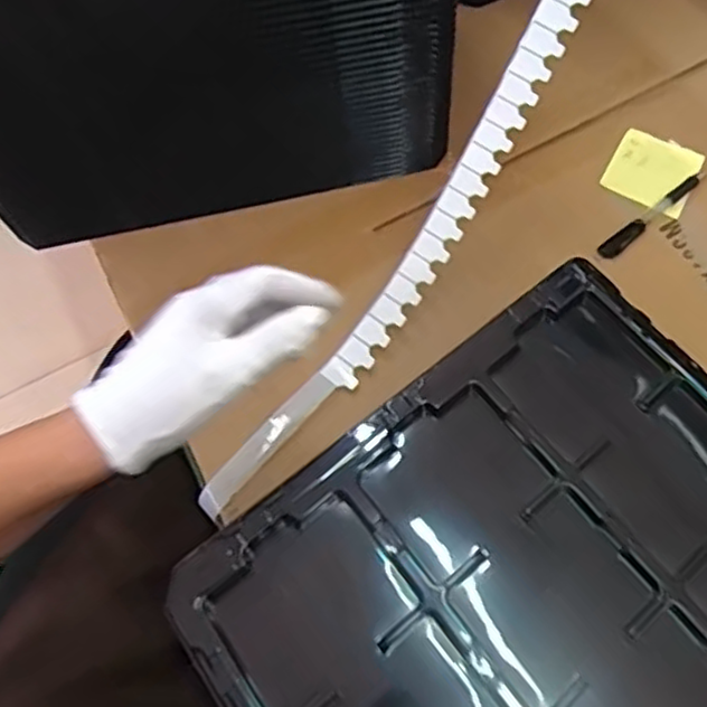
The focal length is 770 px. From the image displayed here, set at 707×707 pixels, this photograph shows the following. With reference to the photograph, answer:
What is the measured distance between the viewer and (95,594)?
23.26 inches

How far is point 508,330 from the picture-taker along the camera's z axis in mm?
505

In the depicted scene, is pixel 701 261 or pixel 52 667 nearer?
pixel 52 667

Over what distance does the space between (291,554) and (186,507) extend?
0.17m

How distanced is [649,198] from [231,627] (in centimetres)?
46.5

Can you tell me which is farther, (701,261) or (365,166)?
(365,166)

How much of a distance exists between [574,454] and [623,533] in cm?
5.2

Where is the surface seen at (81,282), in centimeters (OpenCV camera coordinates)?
(-51.4, -14.6, 152.7)

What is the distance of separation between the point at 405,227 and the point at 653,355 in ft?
0.78

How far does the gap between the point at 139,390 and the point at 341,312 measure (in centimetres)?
25.9

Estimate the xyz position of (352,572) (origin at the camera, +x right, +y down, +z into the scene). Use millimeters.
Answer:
(2, 120, 465)

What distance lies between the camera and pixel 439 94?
1.953ft

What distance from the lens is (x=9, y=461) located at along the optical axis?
39.5 centimetres

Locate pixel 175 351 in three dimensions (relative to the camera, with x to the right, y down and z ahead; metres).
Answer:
(-0.086, -0.004, 0.396)

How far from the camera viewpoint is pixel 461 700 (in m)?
0.44

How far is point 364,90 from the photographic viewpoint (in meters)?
0.63

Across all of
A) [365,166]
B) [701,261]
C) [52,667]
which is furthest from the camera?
[365,166]

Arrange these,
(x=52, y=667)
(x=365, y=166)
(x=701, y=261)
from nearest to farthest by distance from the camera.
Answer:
(x=52, y=667) → (x=701, y=261) → (x=365, y=166)

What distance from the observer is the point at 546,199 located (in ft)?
2.08

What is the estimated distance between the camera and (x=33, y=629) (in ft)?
1.90

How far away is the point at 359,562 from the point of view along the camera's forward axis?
18.37 inches

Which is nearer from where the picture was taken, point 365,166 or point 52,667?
point 52,667

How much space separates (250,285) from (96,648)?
0.978 ft
